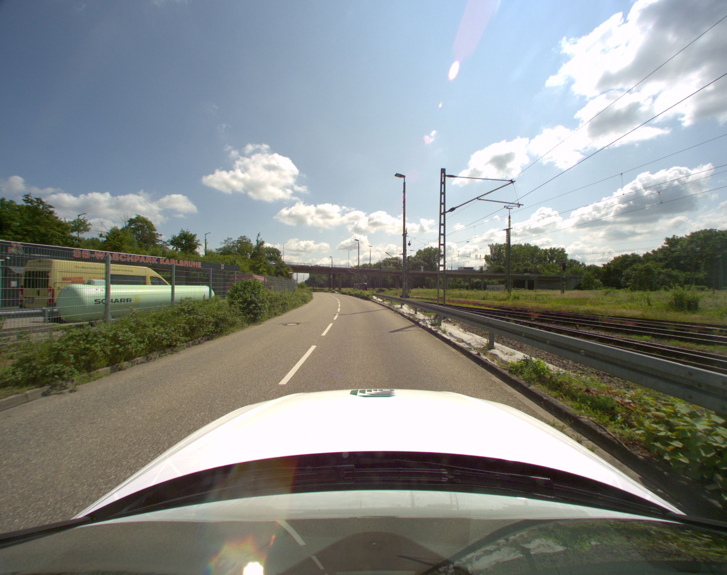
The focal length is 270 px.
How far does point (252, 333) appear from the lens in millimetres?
9277

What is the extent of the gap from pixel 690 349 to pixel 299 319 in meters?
13.2

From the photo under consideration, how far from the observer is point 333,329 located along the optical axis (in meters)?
9.86

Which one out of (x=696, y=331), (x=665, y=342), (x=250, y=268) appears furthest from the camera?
(x=250, y=268)

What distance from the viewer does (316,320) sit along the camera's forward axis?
12.7m

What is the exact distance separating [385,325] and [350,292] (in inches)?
1539

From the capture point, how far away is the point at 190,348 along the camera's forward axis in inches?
283

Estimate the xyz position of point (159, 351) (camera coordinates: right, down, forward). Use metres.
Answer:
(-4.92, 1.52, 6.41)

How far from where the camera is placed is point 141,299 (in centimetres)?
1029

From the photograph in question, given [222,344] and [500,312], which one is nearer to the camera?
[222,344]

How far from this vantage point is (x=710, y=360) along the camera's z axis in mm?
6239

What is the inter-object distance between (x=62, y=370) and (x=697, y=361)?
13059mm

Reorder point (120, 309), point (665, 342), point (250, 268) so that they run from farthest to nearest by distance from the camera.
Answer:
point (250, 268), point (120, 309), point (665, 342)

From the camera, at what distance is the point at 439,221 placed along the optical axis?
1327cm

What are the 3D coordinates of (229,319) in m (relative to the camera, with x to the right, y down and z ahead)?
(-4.83, 1.14, 9.44)

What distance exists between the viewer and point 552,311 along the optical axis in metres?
19.8

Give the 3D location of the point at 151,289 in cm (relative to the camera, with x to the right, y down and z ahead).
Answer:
(-862, 16, 1082)

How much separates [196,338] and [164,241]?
87.3 meters

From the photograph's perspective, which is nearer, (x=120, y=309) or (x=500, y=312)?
(x=120, y=309)

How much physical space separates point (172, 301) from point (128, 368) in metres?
7.01

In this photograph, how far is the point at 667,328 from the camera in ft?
37.6

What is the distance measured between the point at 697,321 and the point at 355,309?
59.7 ft

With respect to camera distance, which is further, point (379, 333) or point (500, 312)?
point (500, 312)
